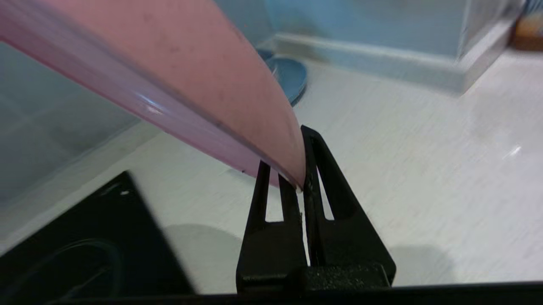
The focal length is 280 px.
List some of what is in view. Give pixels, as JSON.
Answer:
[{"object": "blue plate", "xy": [288, 76]}, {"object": "black panel", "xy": [98, 237]}, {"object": "white countertop", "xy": [403, 169]}, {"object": "pink plate", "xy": [191, 72]}]

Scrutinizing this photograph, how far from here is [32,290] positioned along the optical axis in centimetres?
39.9

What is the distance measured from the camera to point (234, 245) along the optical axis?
13.07 inches

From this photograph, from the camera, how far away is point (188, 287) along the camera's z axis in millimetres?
301
